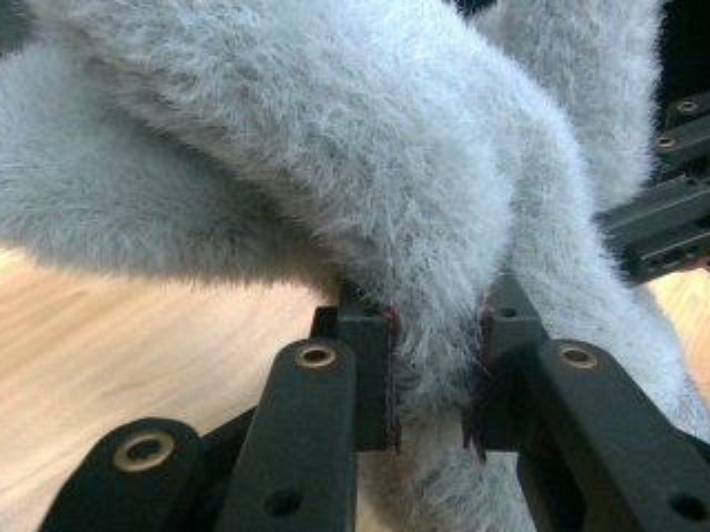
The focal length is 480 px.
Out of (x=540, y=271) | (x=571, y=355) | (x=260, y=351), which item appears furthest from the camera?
(x=260, y=351)

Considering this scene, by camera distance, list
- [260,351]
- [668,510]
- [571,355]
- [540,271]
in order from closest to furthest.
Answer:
[668,510] → [571,355] → [540,271] → [260,351]

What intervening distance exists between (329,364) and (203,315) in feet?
0.720

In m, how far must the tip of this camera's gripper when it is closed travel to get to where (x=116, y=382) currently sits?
0.190

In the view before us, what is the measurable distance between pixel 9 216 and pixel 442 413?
0.308 feet

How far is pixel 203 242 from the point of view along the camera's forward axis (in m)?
0.092

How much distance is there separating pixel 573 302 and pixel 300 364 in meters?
0.058

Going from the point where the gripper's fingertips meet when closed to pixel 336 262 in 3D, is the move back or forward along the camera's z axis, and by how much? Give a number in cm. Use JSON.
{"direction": "back", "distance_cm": 2.3}

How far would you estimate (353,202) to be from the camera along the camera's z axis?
8.1cm

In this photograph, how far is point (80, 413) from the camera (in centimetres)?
22.9

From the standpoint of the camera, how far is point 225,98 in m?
0.077

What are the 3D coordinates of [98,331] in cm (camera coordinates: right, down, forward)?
(-13.3, 3.4, 25.5)

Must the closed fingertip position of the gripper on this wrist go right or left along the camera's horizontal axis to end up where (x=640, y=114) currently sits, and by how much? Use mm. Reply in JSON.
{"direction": "right", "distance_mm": 47}

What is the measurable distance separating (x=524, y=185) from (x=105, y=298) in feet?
0.805

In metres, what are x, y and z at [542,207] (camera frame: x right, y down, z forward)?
(0.036, -0.011, 0.092)

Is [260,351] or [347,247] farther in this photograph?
[260,351]

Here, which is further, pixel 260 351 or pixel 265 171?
pixel 260 351

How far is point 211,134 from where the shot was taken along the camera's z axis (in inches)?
3.19

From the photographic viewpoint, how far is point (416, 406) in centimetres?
8.9

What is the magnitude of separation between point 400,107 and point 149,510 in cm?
6.5

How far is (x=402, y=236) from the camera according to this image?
0.268 feet

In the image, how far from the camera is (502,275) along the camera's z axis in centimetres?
9.2

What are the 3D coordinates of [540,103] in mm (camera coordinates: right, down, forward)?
(35, -31, 90)

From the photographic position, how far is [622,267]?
98mm

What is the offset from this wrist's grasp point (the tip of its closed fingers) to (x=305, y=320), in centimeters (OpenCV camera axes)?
(-4.3, 2.5, 17.5)

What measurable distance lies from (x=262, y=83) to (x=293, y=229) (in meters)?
0.027
